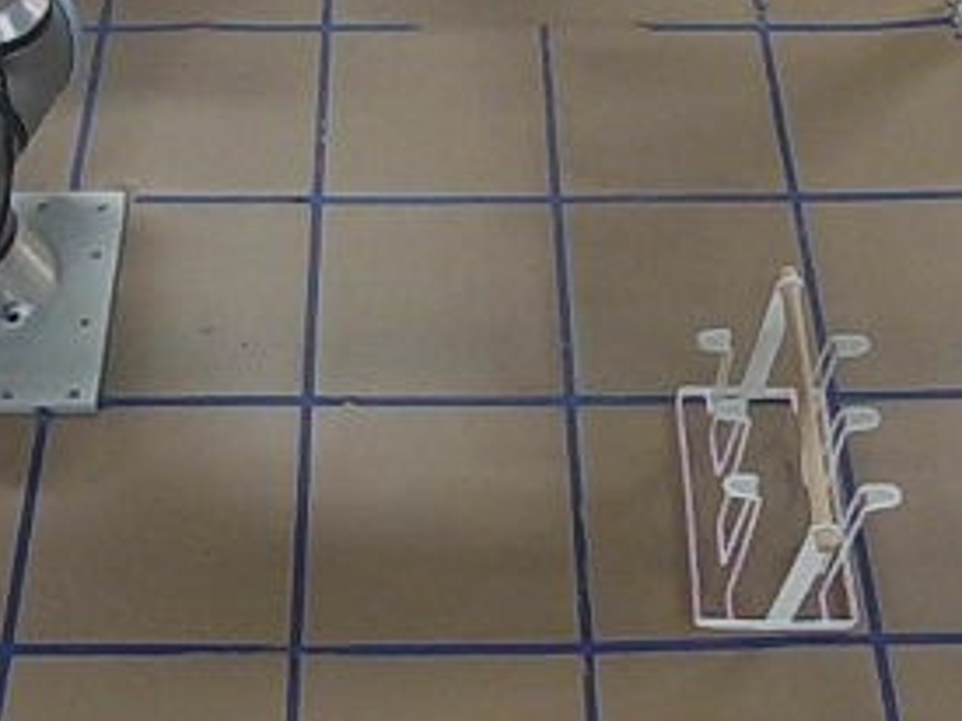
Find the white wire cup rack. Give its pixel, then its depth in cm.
(774, 516), 111.3 cm
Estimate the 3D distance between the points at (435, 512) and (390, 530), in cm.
4.3
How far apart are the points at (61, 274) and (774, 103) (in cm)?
75.0
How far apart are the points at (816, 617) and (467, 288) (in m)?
0.45
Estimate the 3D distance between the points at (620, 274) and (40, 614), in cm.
62.1
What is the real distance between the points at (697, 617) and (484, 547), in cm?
18.8
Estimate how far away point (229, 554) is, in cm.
110.6
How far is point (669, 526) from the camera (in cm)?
111.5
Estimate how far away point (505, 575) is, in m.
1.09
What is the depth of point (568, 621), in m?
1.07
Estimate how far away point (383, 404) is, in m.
1.18
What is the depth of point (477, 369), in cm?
119.5
